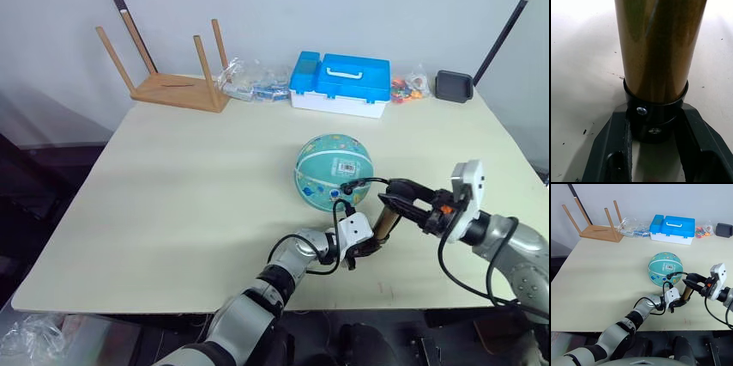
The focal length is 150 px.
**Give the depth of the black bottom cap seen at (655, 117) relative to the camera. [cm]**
7.1

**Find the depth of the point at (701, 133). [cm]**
6.4

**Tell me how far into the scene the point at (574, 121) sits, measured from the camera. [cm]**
9.9

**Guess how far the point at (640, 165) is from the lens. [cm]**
8.3

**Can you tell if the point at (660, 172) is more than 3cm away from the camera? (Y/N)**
Y

